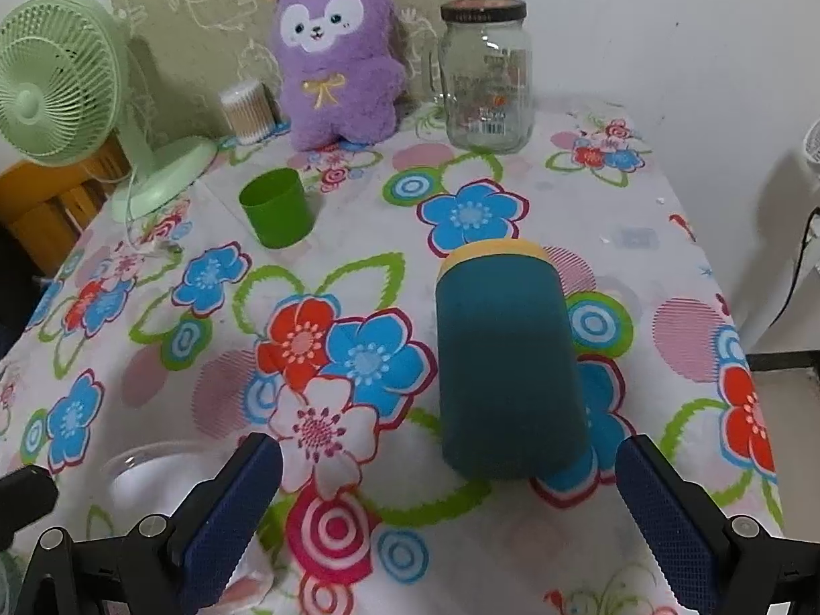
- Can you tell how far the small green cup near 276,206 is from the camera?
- Roughly 28.1 cm
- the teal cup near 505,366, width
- Roughly 6.3 cm
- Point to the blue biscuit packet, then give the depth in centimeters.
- Blue biscuit packet not visible
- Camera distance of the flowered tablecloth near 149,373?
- Roughly 24.6 cm
